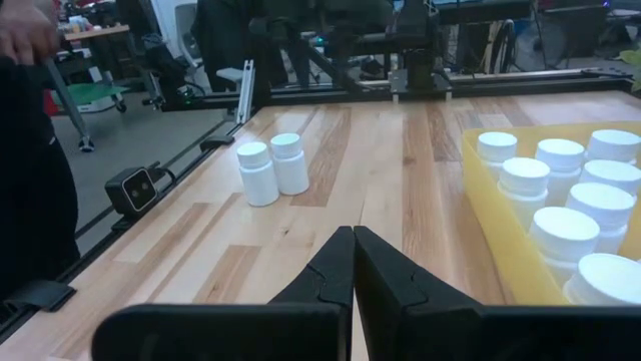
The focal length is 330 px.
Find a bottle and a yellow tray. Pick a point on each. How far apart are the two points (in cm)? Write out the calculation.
Bottle: pixel (290, 164), depth ~ 39.2 cm
Yellow tray: pixel (526, 275), depth ~ 21.8 cm
Offset in the image plane ~ 19.5 cm
Depth offset = 39.2 - 21.8 = 17.4 cm
Straight-line distance = sqrt(offset in the image plane**2 + depth offset**2) = sqrt(19.5**2 + 17.4**2) = 26.1 cm
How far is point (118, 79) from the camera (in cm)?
364.3
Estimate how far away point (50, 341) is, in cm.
26.1
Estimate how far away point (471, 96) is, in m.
0.675
